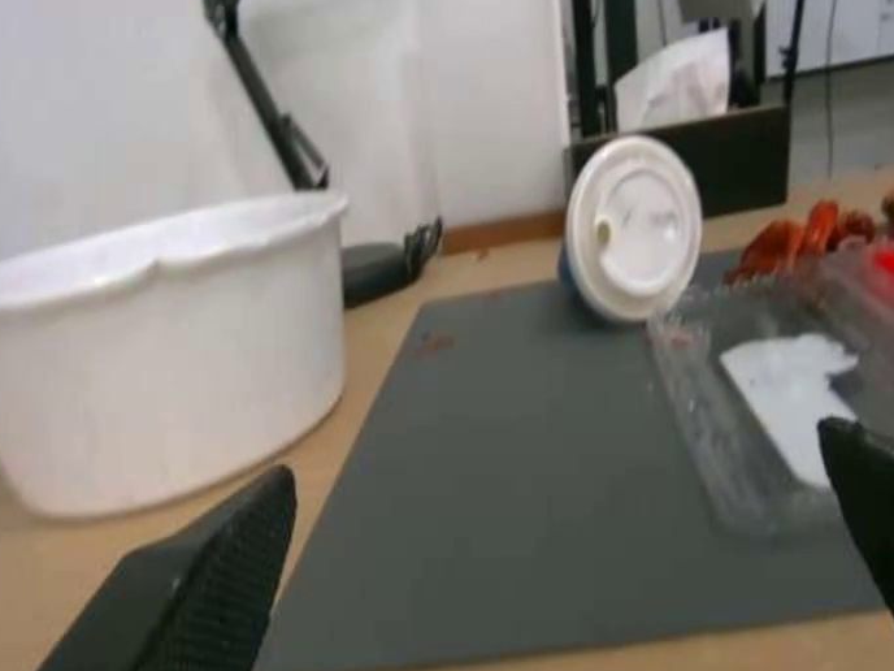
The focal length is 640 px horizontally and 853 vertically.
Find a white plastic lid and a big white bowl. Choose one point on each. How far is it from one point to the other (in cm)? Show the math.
White plastic lid: at (637, 217), depth ≈ 40.6 cm
Big white bowl: at (143, 360), depth ≈ 29.2 cm
Difference in the image plane ≈ 26.3 cm
Depth difference = 40.6 − 29.2 = 11.4 cm
Distance = √(difference in the image plane² + depth difference²) = √(26.3² + 11.4²) = 28.7 cm
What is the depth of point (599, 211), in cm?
40.1
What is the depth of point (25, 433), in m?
0.30
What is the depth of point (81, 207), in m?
0.82
